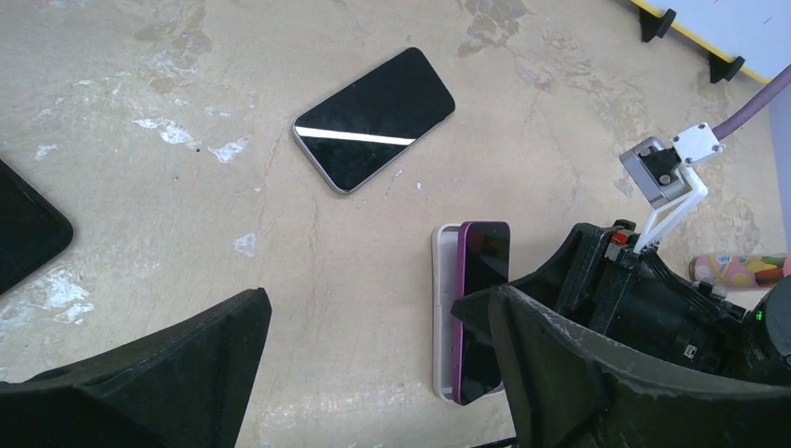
The purple-edged black phone at column 484, row 237 sideways from the fingers: how far (cm)? Round it.
right 7

What's the along-axis gap between the gripper tips and the purple-edged black phone at column 484, row 237 (cm)? Round it. Number only.
13

Do you need to move left to be aligned with the dark phone at column 361, row 128? Write 1 for yes and 0 for no.
1

How far into the scene is the dark phone at column 361, row 128, counting from the camera (cm)? Round it. Number only.
33

